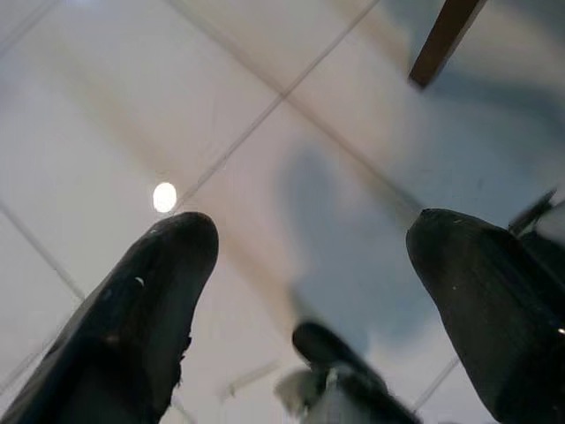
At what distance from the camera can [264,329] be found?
2.091 ft

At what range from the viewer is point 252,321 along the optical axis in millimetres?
641

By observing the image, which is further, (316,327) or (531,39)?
(531,39)

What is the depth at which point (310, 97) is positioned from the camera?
2.306 feet

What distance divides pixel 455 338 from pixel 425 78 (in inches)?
28.23

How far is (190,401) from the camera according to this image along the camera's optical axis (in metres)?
0.622

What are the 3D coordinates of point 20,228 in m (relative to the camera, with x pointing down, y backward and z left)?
(0.031, -0.712, 0.532)

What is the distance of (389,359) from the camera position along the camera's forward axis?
613mm

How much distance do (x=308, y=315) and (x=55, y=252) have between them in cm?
50.3

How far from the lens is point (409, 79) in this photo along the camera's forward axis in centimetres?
71.8

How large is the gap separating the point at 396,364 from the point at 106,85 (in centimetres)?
82.8

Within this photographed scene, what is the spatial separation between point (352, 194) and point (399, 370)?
0.314 meters

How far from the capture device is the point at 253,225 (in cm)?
66.8

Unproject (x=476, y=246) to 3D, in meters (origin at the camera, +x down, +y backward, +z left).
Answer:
(0.007, -0.070, -0.037)

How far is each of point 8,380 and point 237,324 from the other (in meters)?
0.428

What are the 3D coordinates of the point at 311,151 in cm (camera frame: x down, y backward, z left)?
(-11.6, -68.5, -4.5)

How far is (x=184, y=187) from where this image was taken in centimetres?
69.1

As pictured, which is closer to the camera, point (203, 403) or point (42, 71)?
point (203, 403)

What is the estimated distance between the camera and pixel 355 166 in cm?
67.9

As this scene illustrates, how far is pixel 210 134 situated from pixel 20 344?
0.527 m

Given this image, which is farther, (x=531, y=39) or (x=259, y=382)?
(x=531, y=39)
